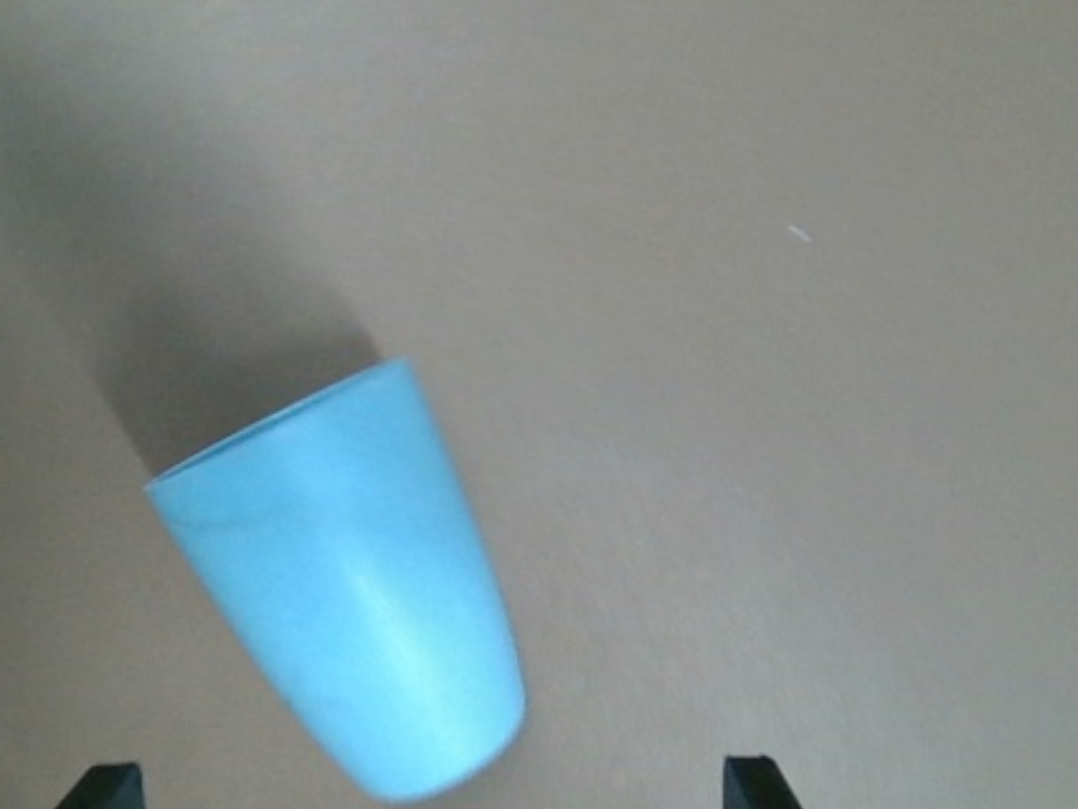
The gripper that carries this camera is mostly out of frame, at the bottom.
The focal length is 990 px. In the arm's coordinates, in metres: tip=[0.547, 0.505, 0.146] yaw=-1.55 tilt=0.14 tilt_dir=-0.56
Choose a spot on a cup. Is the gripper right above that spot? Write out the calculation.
Cup: pixel (351, 576)
Where the gripper would land: (429, 644)
Gap right in the image ~ -0.020 m
Gap up in the image ~ 0.020 m
Image right, in the arm's axes = (cos(yaw), sin(yaw)) = (cos(-1.55), sin(-1.55)) = (0.021, -1.000)
Image up, in the arm's axes = (-sin(yaw), cos(yaw)) = (1.000, 0.021)
Move = gap right * image right + gap up * image up = -0.020 * (0.021, -1.000) + 0.020 * (1.000, 0.021) = (0.020, 0.020) m
Goal = tip + move = (0.547, 0.505) + (0.020, 0.020) = (0.567, 0.525) m
Distance to move = sqrt(0.020**2 + 0.020**2) = 0.028 m
Lined up (within 0.02 m)? 0.028 >= 0.02, so no
